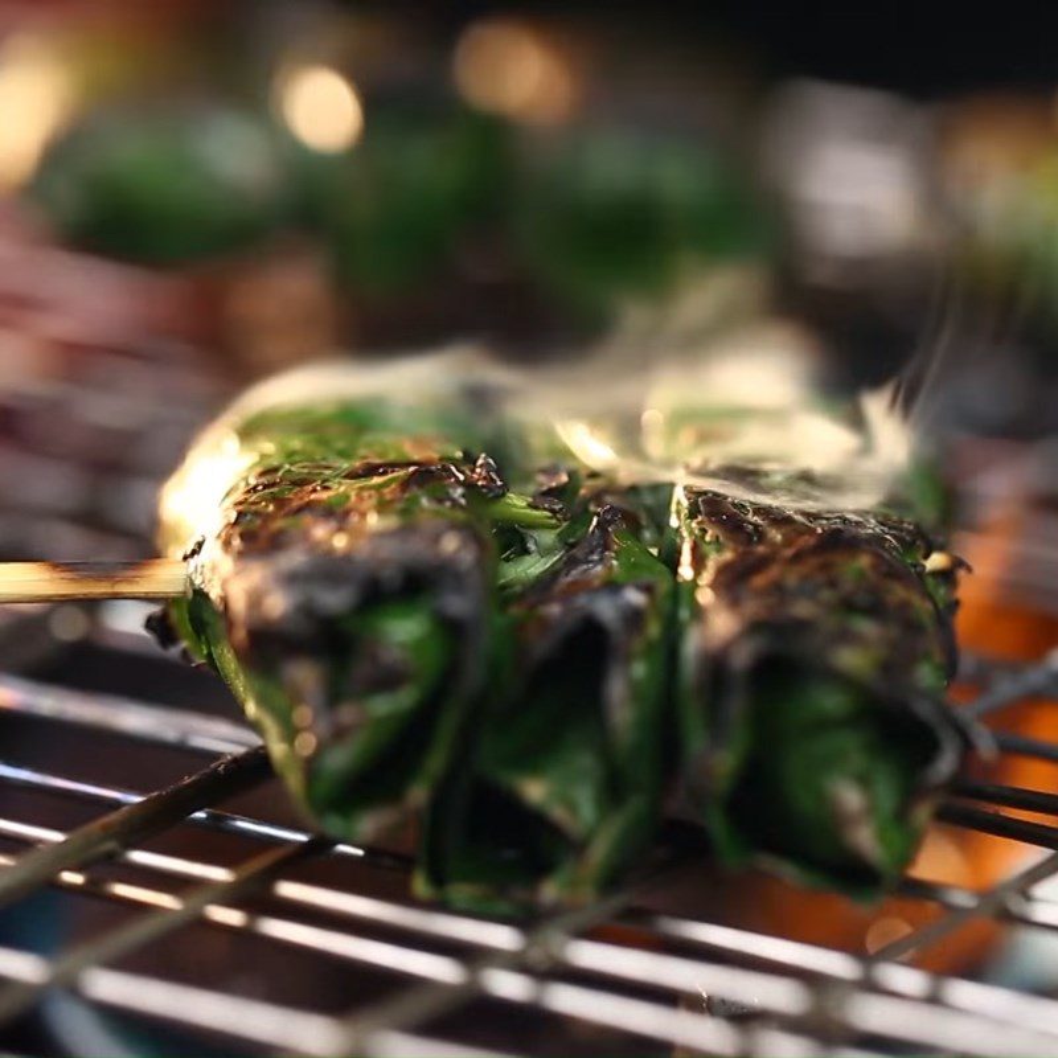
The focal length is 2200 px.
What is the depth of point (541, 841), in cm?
21.7
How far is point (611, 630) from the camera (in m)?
0.211
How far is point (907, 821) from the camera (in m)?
0.207
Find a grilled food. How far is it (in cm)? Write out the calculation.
Position in the image: (558, 646)
Opposite edges: (162, 527), (955, 765)
Apparent span = sqrt((955 - 162)**2 + (765 - 527)**2) = 828 px
Actual span ~ 8.0 cm
Depth = focal length * actual span / apparent span = 2200 * 8.0 / 828 = 21.3 cm
